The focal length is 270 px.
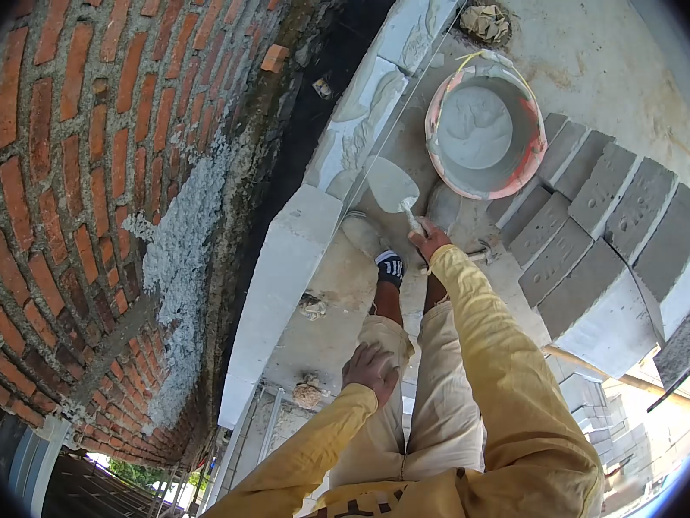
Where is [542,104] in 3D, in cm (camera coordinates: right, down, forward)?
(58.3, -44.4, 51.0)

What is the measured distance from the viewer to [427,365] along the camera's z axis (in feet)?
1.718

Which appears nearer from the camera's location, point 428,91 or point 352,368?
point 352,368

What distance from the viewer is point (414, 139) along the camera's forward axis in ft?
2.135

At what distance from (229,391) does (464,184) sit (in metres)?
0.998

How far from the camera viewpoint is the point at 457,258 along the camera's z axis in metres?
0.465

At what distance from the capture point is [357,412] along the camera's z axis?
0.428 m

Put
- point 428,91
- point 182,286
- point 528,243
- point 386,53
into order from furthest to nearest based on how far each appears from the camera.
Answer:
point 182,286 > point 428,91 > point 528,243 > point 386,53

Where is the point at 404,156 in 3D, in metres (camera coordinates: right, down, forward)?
(0.163, -0.280, 0.676)

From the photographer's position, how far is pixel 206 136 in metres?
0.692

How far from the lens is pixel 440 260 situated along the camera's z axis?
1.597 feet

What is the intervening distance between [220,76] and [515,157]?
2.664 feet

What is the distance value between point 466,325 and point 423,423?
24.0 centimetres

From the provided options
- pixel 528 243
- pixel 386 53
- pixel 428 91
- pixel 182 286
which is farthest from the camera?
pixel 182 286

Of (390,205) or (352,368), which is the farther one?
(390,205)

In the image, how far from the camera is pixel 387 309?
670 millimetres

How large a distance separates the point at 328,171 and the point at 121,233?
543 mm

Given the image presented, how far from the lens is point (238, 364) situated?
0.682 metres

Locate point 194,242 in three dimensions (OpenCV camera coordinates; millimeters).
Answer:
(-610, -66, 955)

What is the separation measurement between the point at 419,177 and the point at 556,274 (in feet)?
1.483

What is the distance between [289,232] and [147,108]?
0.440 m

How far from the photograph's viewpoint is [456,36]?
0.481m
